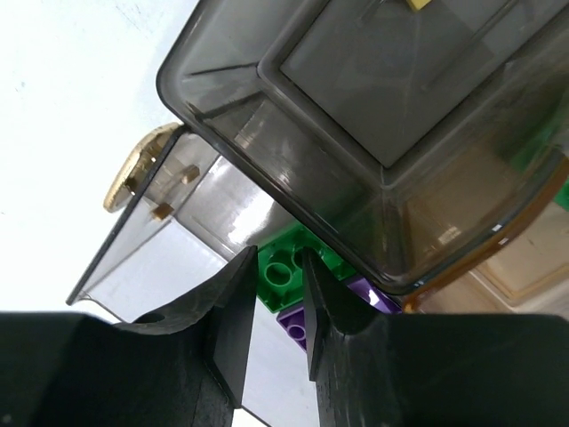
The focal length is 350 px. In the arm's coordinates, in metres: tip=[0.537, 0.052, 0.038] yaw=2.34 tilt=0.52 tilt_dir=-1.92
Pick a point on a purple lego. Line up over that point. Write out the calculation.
Purple lego: pixel (291, 318)
Spot straight below the gripper: (280, 253)
Gap right in the picture: about 0.007 m
Gap up in the picture: about -0.029 m
Picture right, in the arm's axes = (cos(yaw), sin(yaw)) = (cos(2.34), sin(2.34)) = (-0.696, 0.718)
Picture up, in the arm's axes = (-sin(yaw), cos(yaw)) = (-0.718, -0.696)
Move = gap right * picture right + gap up * picture up = 0.007 * (-0.696, 0.718) + (-0.029) * (-0.718, -0.696) = (0.016, 0.025) m
New position = tip + move = (0.537, 0.052) + (0.016, 0.025) = (0.553, 0.077) m
Distance to move = sqrt(0.016^2 + 0.025^2) = 0.030 m
Lined up before moving (within 0.02 m)? 0.030 >= 0.02, so no
